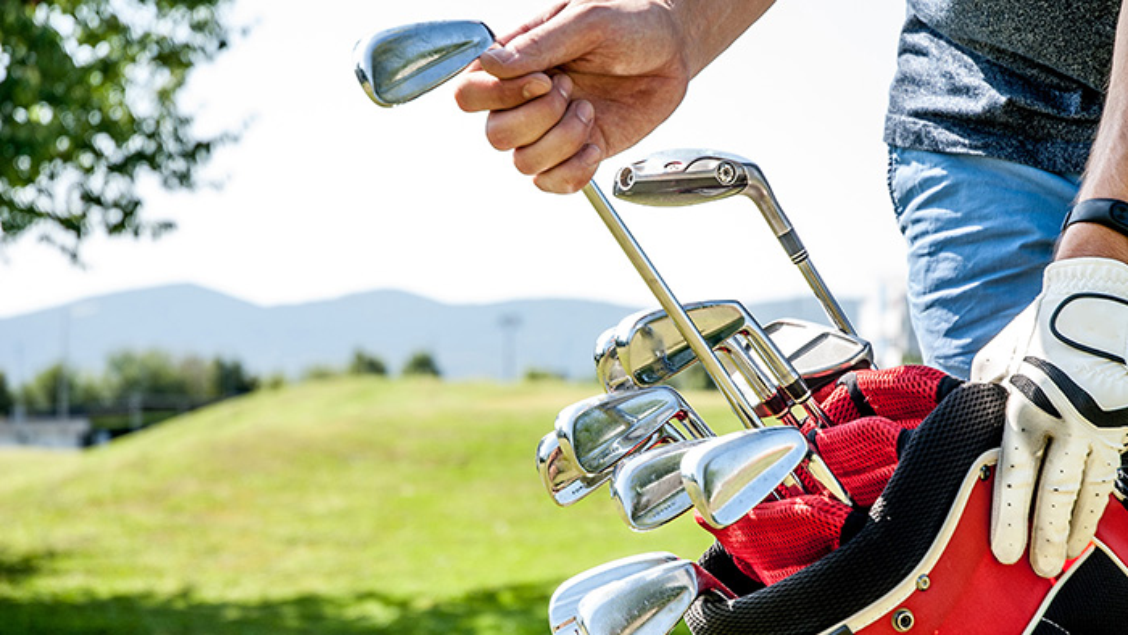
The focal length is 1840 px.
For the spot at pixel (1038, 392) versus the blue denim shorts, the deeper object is the blue denim shorts.
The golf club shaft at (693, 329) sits 1.35 m from the camera.
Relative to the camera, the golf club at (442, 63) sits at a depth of 1.28 m.
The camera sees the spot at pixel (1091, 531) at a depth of 1.25 m.
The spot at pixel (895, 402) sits 1.34 m from the camera.
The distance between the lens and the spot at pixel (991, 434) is 1.25 m.
